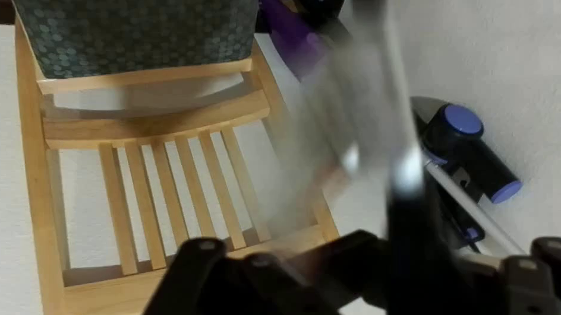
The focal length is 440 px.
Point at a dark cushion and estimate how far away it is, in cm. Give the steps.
Location: (106, 26)
Endpoints: (25, 29), (254, 29)
Size in pixels = 254 - 25 = 229 px
Physical size ≈ 38.3 cm
Distance from the camera = focal length × physical size / size in pixels = 440 × 38.3 / 229 = 73.6 cm
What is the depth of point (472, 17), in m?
0.878
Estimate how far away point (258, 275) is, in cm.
11.9
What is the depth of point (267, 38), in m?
1.155
